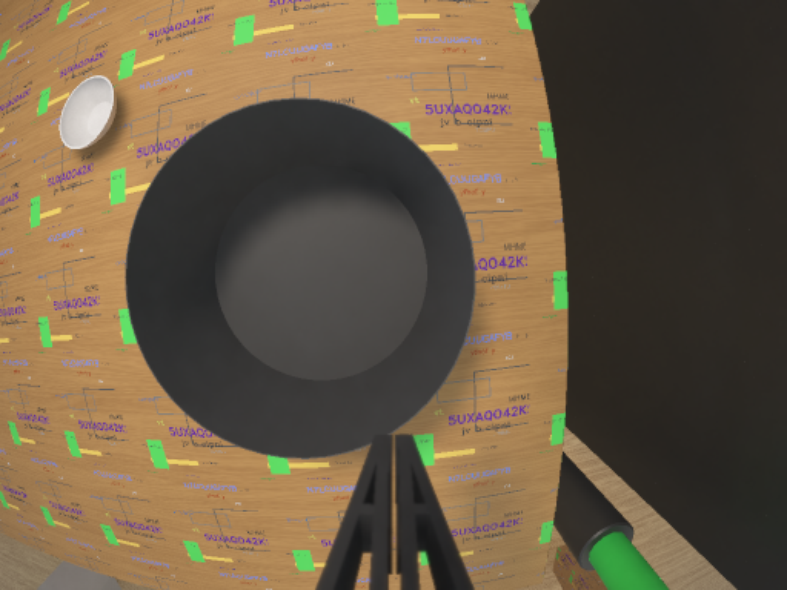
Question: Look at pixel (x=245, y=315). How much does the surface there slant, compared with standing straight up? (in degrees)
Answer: 90

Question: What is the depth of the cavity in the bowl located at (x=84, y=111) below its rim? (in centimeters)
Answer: 2.9

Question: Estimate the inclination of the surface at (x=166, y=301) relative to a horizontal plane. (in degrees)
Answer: 86

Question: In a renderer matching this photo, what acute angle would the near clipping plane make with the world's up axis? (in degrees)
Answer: 84

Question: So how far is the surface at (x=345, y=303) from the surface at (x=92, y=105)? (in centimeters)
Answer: 38.8

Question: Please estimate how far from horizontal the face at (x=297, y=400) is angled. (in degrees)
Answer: 83

